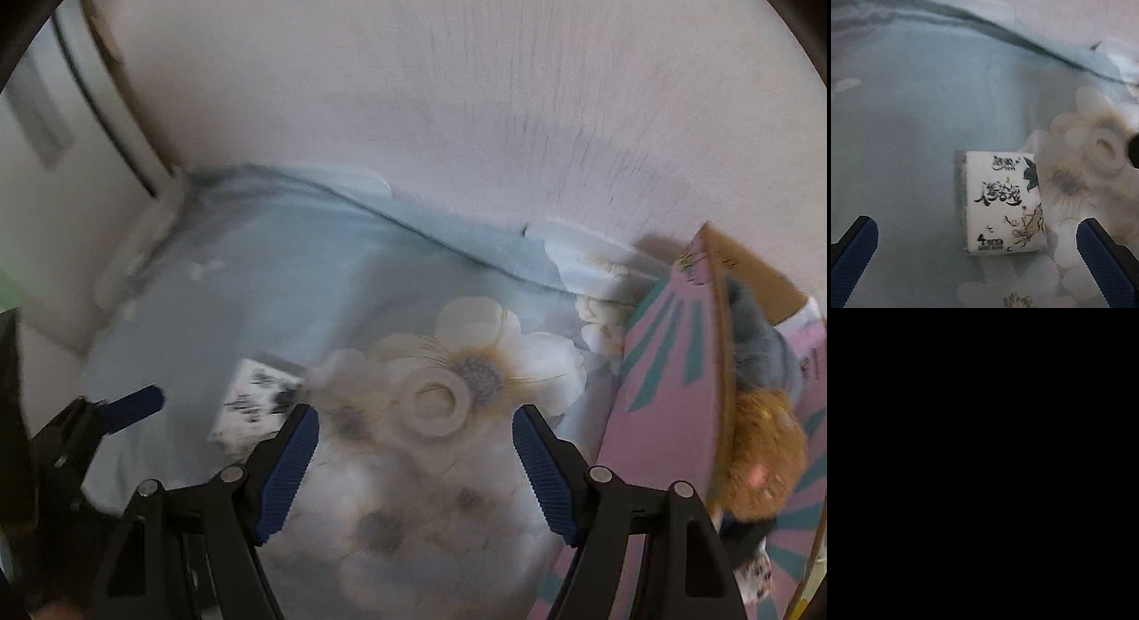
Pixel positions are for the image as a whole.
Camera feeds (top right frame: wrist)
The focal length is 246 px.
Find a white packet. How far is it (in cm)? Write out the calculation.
Location: (1002, 203)
Edges: (962, 205), (1040, 197)
Apparent size = √((1040 - 962)² + (205 - 197)²) = 78 px
True size ≈ 4.8 cm
Depth = focal length · true size / apparent size = 246 · 4.8 / 78 = 15.1 cm
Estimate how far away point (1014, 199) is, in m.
0.145
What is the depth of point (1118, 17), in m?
0.205
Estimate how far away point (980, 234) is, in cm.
13.0
